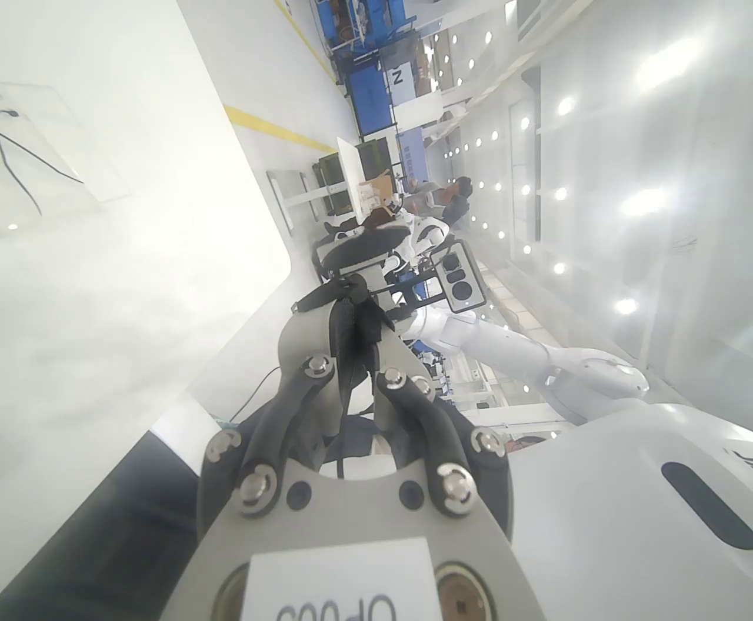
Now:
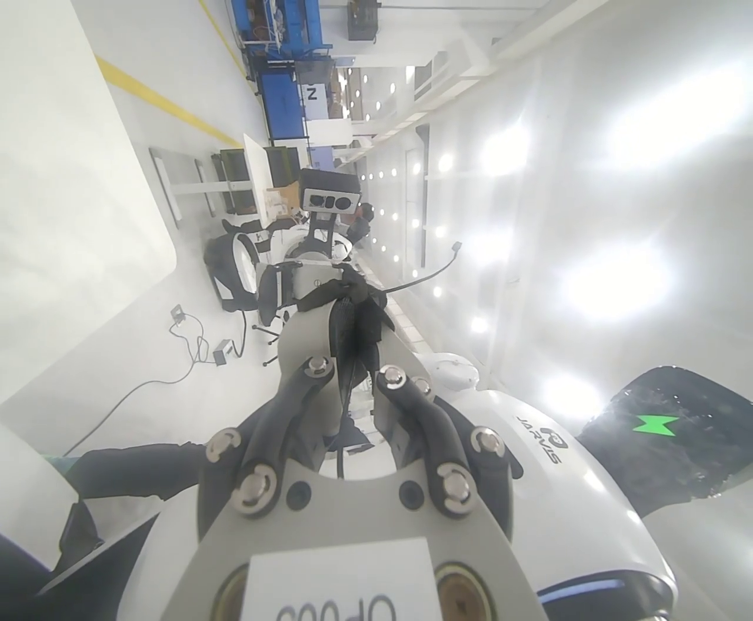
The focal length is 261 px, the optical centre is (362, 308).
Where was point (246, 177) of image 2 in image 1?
[341, 179]
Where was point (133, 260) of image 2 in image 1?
[259, 270]
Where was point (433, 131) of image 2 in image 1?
[546, 71]
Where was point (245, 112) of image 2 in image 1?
[336, 117]
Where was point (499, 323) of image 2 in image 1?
[661, 303]
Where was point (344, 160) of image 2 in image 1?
[435, 138]
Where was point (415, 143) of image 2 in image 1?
[521, 93]
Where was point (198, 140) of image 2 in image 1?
[301, 154]
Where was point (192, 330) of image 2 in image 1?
hidden
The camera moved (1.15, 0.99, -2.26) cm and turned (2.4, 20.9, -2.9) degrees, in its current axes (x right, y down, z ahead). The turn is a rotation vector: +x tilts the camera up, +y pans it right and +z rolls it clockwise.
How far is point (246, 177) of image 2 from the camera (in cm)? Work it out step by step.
In image 1: (341, 179)
Lens distortion: small
Corrected for the turn = (341, 179) rotated by (-2.4, -20.9, 2.9) degrees = (246, 177)
Parallax in x = 246 - 246 = 0 px, too small to triangulate
Estimated depth ~ 270.7 cm
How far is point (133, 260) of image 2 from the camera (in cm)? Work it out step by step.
In image 1: (259, 270)
Lens distortion: small
Corrected for the turn = (259, 270) rotated by (-2.4, -20.9, 2.9) degrees = (127, 264)
Parallax in x = 127 - 133 = -6 px, too small to triangulate
Estimated depth ~ 45.3 cm
